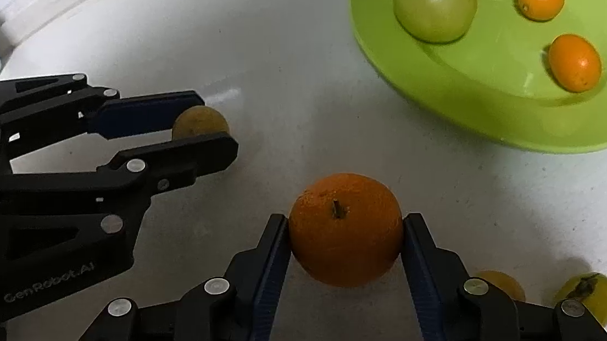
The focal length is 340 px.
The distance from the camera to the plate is 178 mm.
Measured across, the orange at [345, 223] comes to 36 mm.
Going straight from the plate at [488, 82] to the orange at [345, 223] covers 125 mm.
